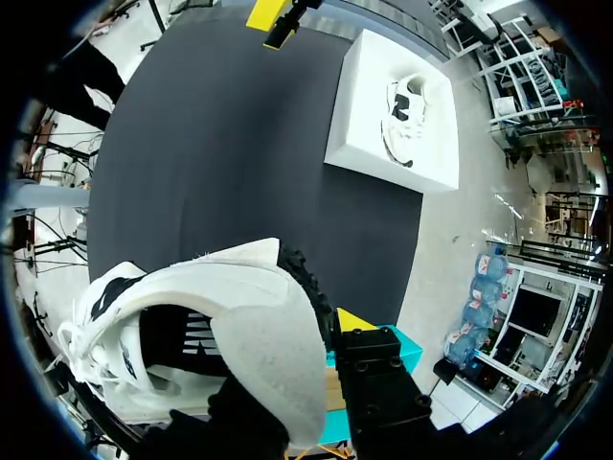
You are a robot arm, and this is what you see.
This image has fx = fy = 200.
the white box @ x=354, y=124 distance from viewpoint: 312 millimeters
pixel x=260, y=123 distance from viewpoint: 395 millimeters
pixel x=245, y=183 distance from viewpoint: 403 millimeters
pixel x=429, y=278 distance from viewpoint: 1601 millimeters
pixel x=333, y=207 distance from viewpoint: 464 millimeters
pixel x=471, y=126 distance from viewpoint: 1674 millimeters
